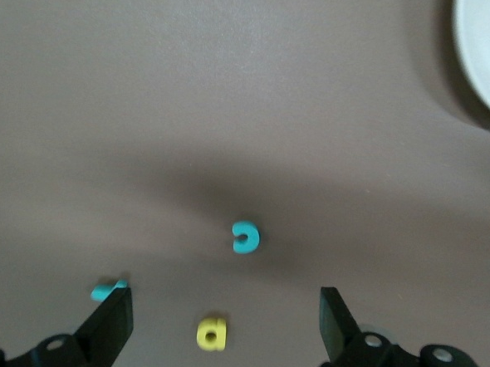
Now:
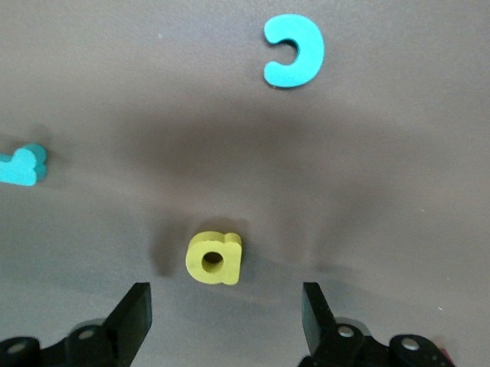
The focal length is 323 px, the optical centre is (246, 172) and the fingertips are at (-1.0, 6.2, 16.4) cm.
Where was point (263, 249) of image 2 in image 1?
[239, 327]
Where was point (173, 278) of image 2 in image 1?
[188, 348]
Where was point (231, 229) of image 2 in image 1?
[220, 316]
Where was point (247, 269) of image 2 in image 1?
[230, 340]
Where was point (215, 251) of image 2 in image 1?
[212, 331]
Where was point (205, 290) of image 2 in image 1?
[207, 355]
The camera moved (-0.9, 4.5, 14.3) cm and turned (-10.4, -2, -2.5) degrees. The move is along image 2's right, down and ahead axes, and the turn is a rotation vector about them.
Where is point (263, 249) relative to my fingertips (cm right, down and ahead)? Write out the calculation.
Same point in image 1: (239, 327)
Lens distortion: small, but the parallax is too slight for a reliable depth
Depth by eye ~ 15.3 cm
Right of the camera = (x - centre x) * depth / focal length = (263 - 246) * 15.3 / 323 = 0.8 cm
Down from the camera = (y - centre y) * depth / focal length = (249 - 172) * 15.3 / 323 = 3.6 cm
Offset = (right, down, depth) - fingertips = (0.8, 3.6, 15.3) - (-1.0, 6.2, 16.4) = (1.8, -2.6, -1.1) cm
Would closing now pinch that exact spot? no
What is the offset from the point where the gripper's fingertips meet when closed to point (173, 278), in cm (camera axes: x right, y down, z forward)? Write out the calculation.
Same point in image 1: (188, 348)
Lens distortion: small
Corrected for the turn = (188, 348) rotated by (10.4, 2, 2.5) degrees = (198, 275)
Shift in x = 198 - 173 = 25 px
Pixels from centre = 198 - 246 = -48 px
Depth = (focal length * move right - pixels from centre * move ahead) / shift = (323 * (-0.9) - (-48) * 14.3) / 25 = (-290.7 - (-686.4)) / 25 = 395.7 / 25 = 15.8 cm
Right of the camera = (x - centre x) * depth / focal length = (173 - 246) * 15.8 / 323 = -3.6 cm
Down from the camera = (y - centre y) * depth / focal length = (278 - 172) * 15.8 / 323 = 5.2 cm
Offset = (right, down, depth) - fingertips = (-3.6, 5.2, 15.8) - (-1.0, 6.2, 16.4) = (-2.6, -1.0, -0.6) cm
Would closing now pinch that exact spot? maybe
